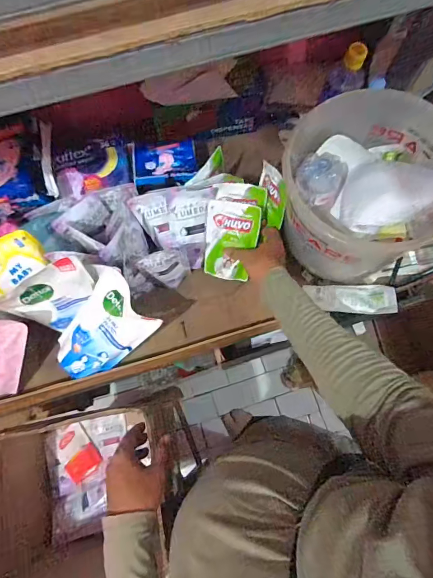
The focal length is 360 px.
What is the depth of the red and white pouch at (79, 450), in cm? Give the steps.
Endpoints: (60, 431), (91, 475)
Actual size ≈ 13.4 cm
Size in pixels = √((91 − 60)² + (475 − 431)²) = 54 px
Depth = focal length × actual size / size in pixels = 360 × 13.4 / 54 = 89.3 cm
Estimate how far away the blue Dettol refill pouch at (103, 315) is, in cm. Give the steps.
Endpoints: (57, 360), (130, 295)
Actual size ≈ 16.2 cm
Size in pixels = √((130 − 57)² + (360 − 295)²) = 98 px
Depth = focal length × actual size / size in pixels = 360 × 16.2 / 98 = 59.5 cm
